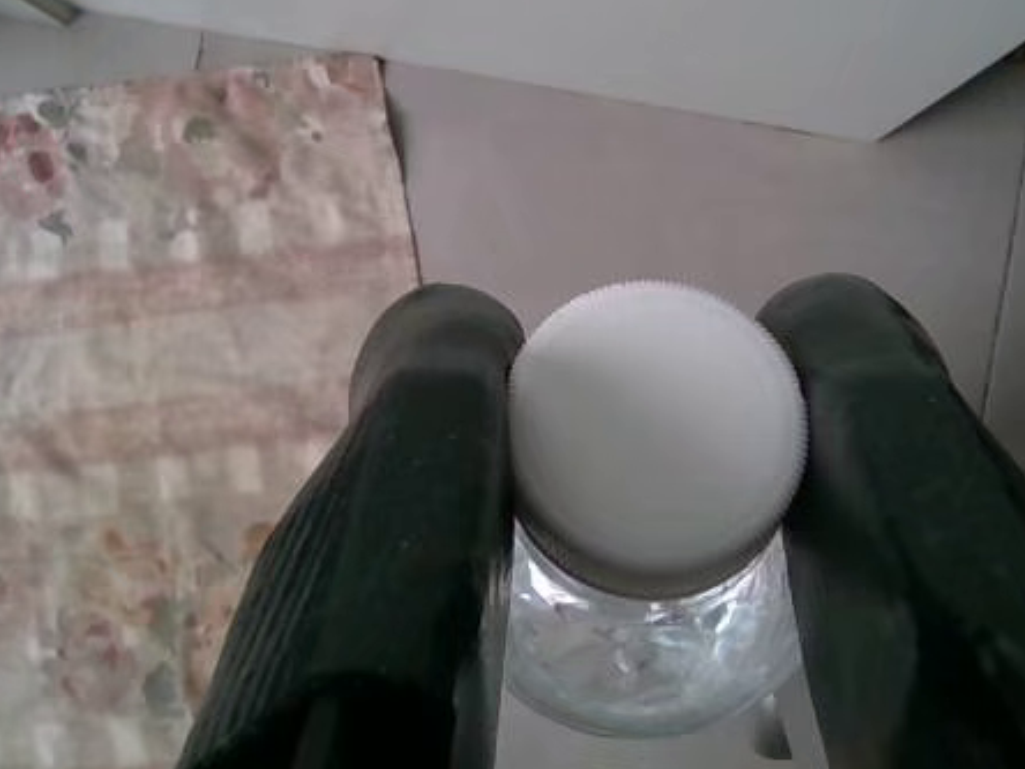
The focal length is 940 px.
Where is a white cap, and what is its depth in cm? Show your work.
Location: (654, 405)
Edges: (659, 282), (659, 596)
Size in the image = 596 − 282 = 314 px
Real size ≈ 2.7 cm
Distance from the camera = focal length × real size / size in the image = 940 × 2.7 / 314 = 8.1 cm
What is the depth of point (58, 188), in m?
0.668
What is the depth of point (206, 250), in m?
0.662
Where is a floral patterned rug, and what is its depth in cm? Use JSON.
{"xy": [132, 280], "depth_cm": 66.4}
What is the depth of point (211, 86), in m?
0.665
